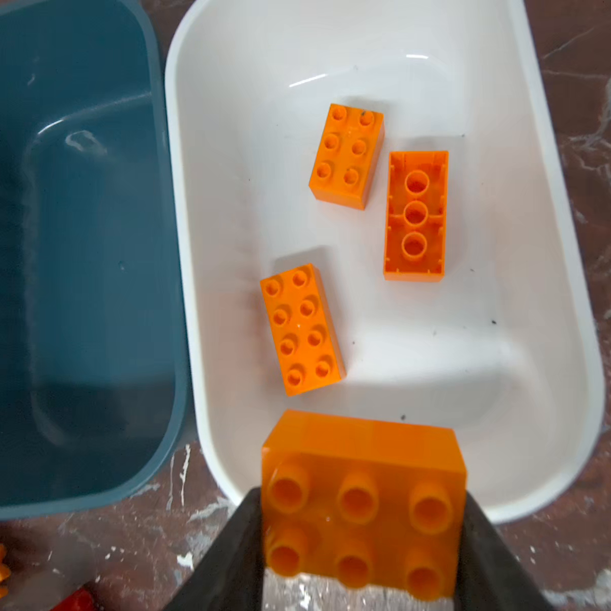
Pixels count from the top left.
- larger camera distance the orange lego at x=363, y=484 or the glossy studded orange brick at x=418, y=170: the glossy studded orange brick
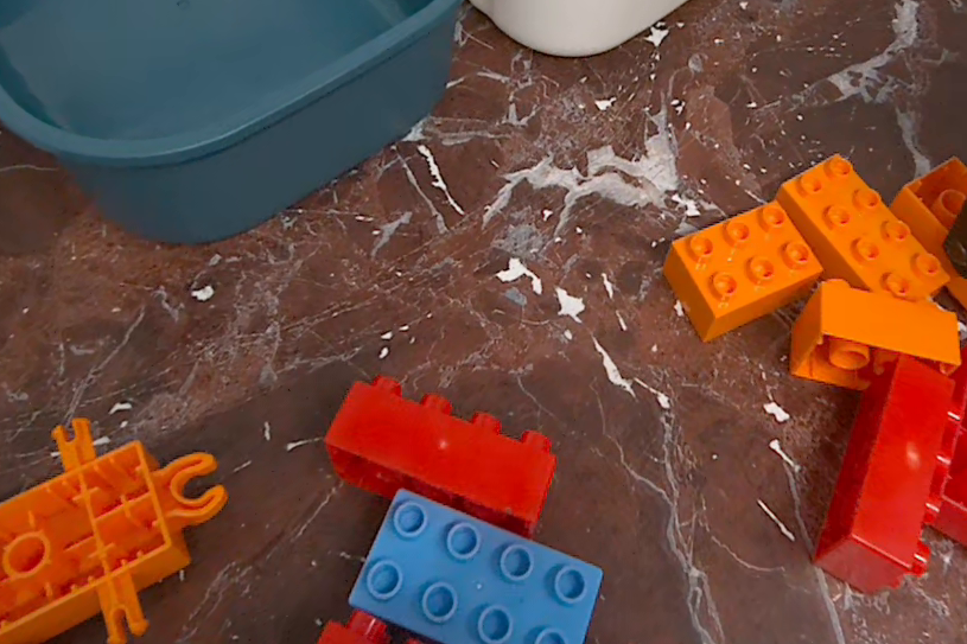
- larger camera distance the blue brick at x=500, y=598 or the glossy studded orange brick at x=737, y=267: the glossy studded orange brick
